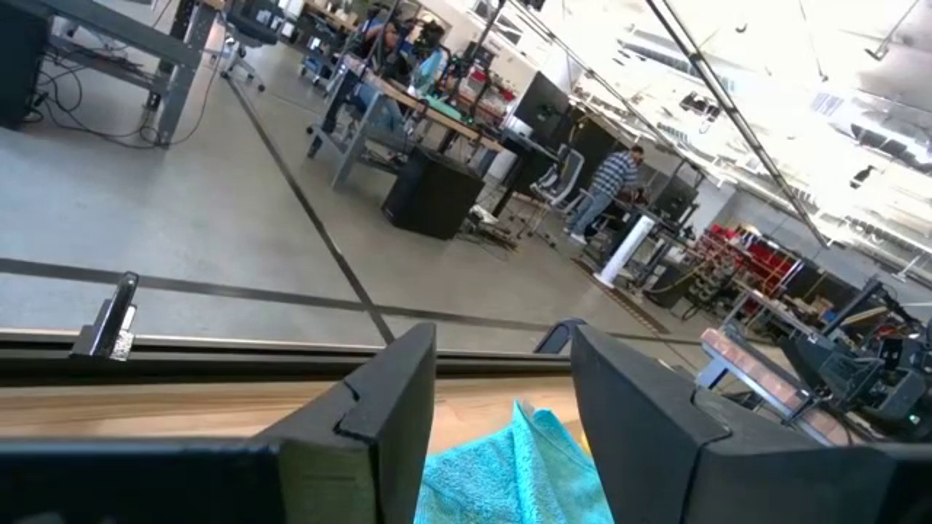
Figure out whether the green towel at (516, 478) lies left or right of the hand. right
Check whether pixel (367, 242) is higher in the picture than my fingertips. yes
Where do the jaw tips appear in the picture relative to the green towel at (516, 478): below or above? above
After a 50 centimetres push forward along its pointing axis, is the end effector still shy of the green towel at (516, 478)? no
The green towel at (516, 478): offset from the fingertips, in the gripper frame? right 2.7 centimetres / down 23.6 centimetres / forward 20.3 centimetres
